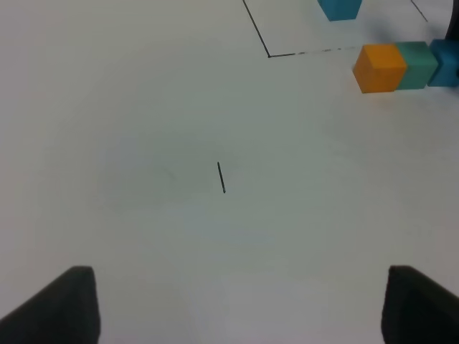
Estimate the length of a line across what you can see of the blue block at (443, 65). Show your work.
Physical size: about 5.3 cm
Edges: (443, 86), (444, 40)
Apparent size = sqrt((444 - 443)^2 + (86 - 40)^2) = 46 px
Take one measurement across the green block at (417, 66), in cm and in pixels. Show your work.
Physical size: about 5.5 cm
Edges: (416, 41), (418, 89)
Apparent size = sqrt((418 - 416)^2 + (89 - 41)^2) = 48 px
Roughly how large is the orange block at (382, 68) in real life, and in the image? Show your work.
Physical size: about 6.2 cm
Edges: (353, 68), (406, 68)
Apparent size = 406 - 353 = 53 px
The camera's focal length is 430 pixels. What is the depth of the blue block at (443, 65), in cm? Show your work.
Depth = focal length * physical size / apparent size = 430 * 5.3 / 46 = 49.5 cm
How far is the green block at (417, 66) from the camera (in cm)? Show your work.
Depth = focal length * physical size / apparent size = 430 * 5.5 / 48 = 49.3 cm
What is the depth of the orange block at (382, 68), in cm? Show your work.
Depth = focal length * physical size / apparent size = 430 * 6.2 / 53 = 50.3 cm
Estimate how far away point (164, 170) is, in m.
0.435
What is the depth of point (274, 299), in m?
0.367
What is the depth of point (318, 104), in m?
0.502
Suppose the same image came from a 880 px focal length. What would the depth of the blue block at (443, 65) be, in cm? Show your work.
Depth = focal length * physical size / apparent size = 880 * 5.3 / 46 = 101.4 cm
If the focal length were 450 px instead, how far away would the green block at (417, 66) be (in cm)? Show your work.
Depth = focal length * physical size / apparent size = 450 * 5.5 / 48 = 51.6 cm
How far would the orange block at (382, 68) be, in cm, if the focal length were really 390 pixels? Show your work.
Depth = focal length * physical size / apparent size = 390 * 6.2 / 53 = 45.6 cm
